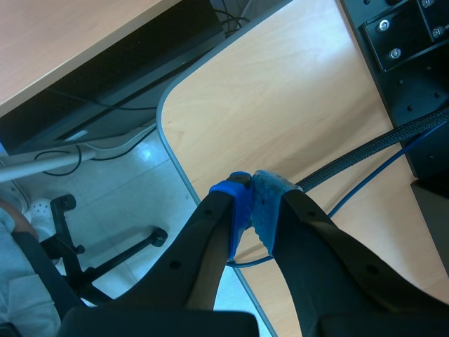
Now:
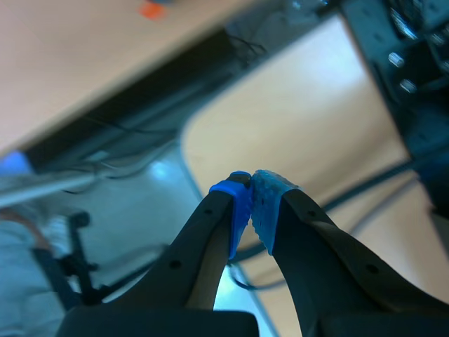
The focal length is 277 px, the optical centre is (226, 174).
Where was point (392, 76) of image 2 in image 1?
[381, 45]
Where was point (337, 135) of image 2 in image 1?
[323, 108]
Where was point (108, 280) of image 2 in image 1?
[96, 263]
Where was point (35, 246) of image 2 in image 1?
[18, 229]
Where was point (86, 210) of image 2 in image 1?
[71, 193]
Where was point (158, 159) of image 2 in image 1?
[144, 139]
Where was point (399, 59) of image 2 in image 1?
[389, 25]
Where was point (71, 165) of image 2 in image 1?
[50, 144]
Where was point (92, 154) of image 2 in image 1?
[73, 134]
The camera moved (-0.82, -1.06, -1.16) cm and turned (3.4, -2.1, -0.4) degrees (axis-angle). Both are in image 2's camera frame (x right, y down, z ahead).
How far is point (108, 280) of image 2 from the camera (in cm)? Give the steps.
In image 1: (96, 263)
Lens distortion: small
Without the rotation = (96, 263) rotated by (-3.4, 2.1, 0.4) degrees = (105, 279)
Shift in x = 105 − 108 = -3 px, too small to triangulate
Depth ≈ 127.7 cm
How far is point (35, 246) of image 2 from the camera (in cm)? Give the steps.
In image 1: (18, 229)
Lens distortion: small
Without the rotation = (18, 229) rotated by (-3.4, 2.1, 0.4) degrees = (30, 243)
Shift in x = 30 − 35 = -5 px, too small to triangulate
Depth ≈ 71.0 cm
